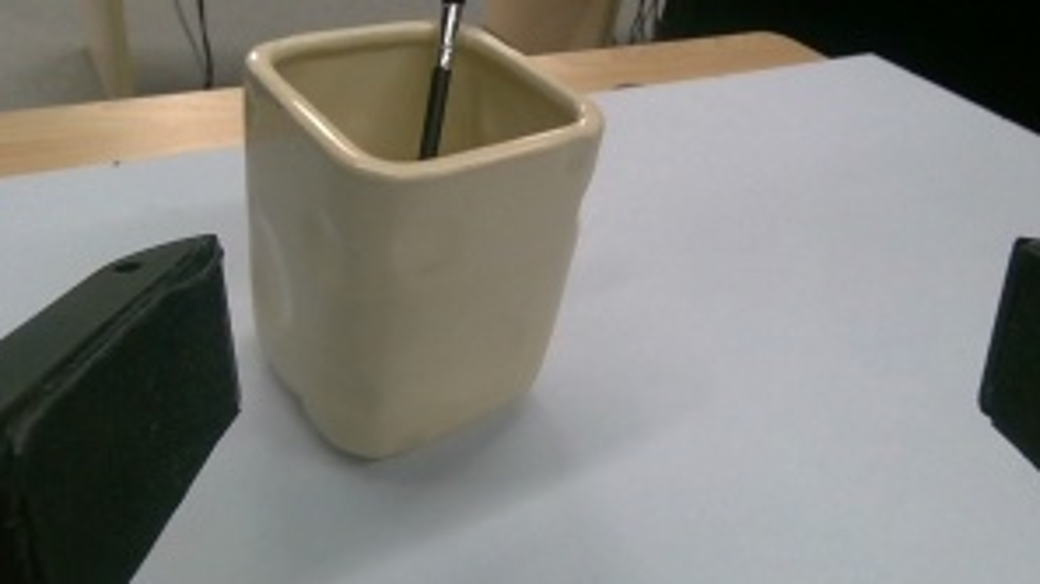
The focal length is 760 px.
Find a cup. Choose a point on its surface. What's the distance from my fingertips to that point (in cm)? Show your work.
Where the fingertips would meet: pixel (593, 302), depth ≈ 11.4 cm
Cup: pixel (411, 250), depth ≈ 18.2 cm
Ahead = object depth - fingertip depth = 18.2 - 11.4 = 6.8 cm
Right of the fingertips ≈ -3.8 cm
Down from the fingertips ≈ -0.8 cm
Distance = sqrt(ahead^2 + right^2 + down^2) = sqrt(6.8^2 + (-3.8)^2 + (-0.8)^2) = 7.8 cm
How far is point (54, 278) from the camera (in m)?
0.278
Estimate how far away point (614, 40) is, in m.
2.054
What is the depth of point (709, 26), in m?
1.597
